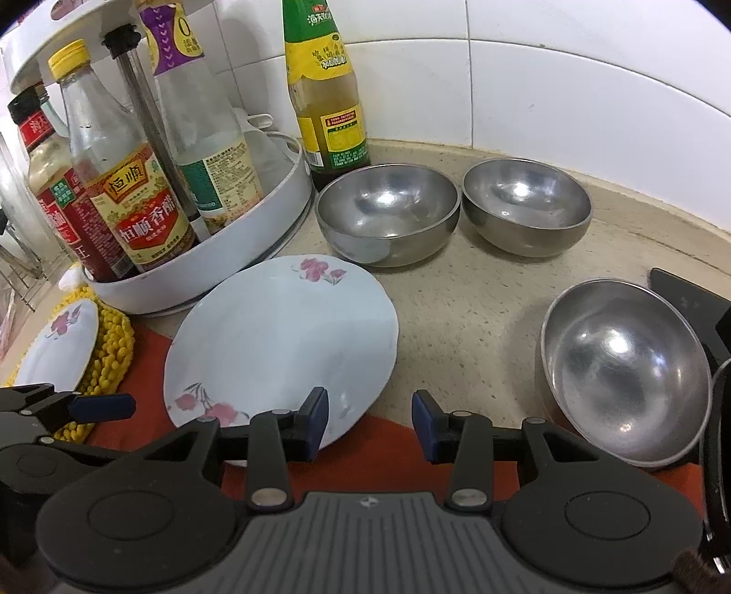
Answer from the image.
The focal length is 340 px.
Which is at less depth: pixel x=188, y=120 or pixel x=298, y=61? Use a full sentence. Between pixel x=188, y=120 and pixel x=298, y=61, the one more in the foreground is pixel x=188, y=120.
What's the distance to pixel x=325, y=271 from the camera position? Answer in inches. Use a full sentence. Seen from the camera, pixel x=325, y=271 lies at a depth of 10.2 inches.
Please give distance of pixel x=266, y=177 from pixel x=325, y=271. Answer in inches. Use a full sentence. Going straight from pixel x=266, y=177 to pixel x=325, y=271 covers 4.7 inches.
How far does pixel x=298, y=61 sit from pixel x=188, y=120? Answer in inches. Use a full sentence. Measured in 3D, the distance from pixel x=188, y=120 to pixel x=298, y=61 is 4.7 inches.
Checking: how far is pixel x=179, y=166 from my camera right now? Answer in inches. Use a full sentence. Pixel x=179, y=166 lies at roughly 8.4 inches from the camera.
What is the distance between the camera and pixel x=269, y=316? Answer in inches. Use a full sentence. Seen from the camera, pixel x=269, y=316 lies at a depth of 9.7 inches.
